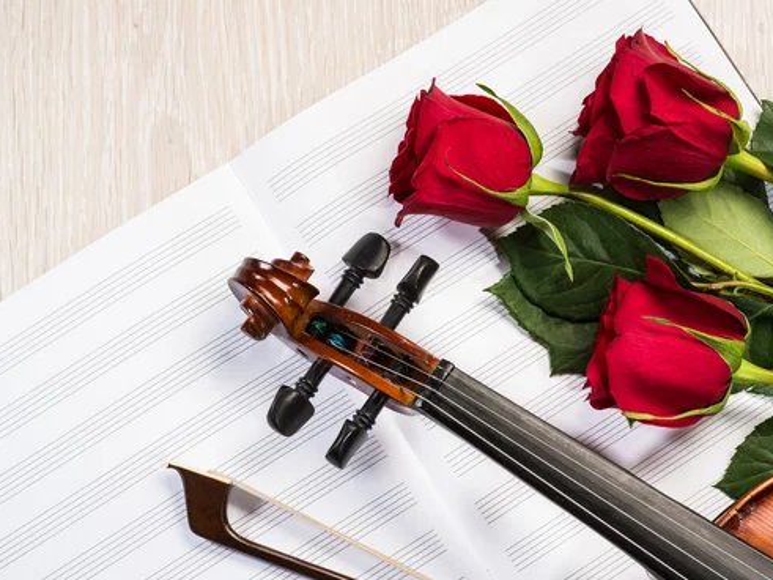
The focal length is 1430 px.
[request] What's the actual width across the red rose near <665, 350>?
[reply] 66 mm
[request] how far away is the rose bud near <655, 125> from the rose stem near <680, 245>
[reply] 72 mm
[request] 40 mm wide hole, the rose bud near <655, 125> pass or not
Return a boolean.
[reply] false
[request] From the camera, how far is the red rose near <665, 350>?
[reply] 573 mm
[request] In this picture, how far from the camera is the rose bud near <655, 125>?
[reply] 581 mm
